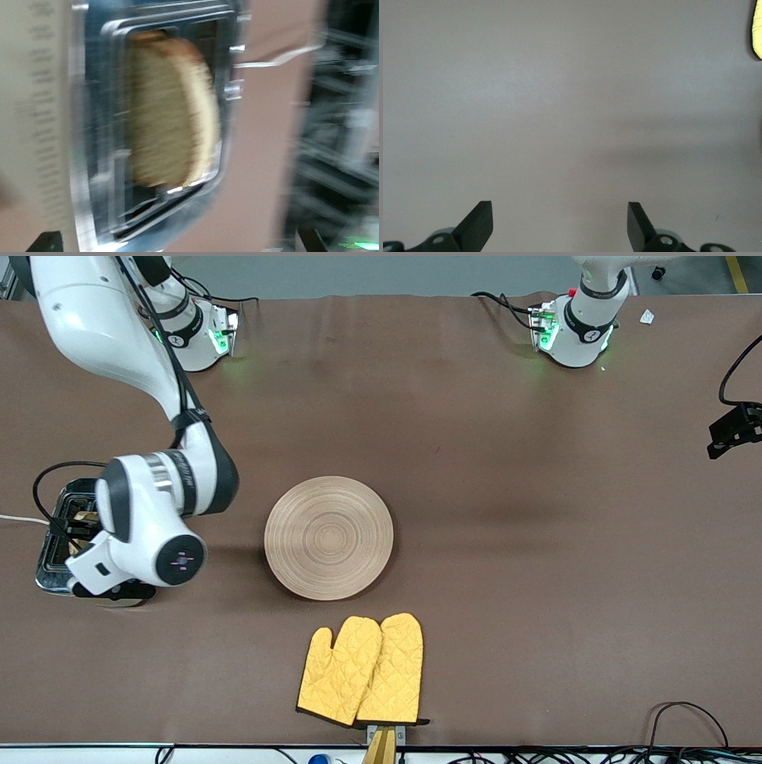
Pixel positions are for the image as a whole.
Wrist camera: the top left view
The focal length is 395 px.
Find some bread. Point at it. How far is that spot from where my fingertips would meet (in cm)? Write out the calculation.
Where the fingertips would meet: at (180, 236), depth ≈ 16.4 cm
Bread: at (173, 109), depth ≈ 24.0 cm
Ahead = object depth - fingertip depth = 24.0 - 16.4 = 7.6 cm
Right of the fingertips ≈ -1.0 cm
Down from the fingertips ≈ -5.0 cm
Total distance = √(ahead² + right² + down²) = √(7.6² + (-1.0)² + (-5.0)²) = 9.2 cm
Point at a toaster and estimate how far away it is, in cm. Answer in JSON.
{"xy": [10, 81], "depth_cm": 25.9}
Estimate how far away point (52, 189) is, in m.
0.259
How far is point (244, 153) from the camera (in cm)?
75.2
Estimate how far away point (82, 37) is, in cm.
19.9
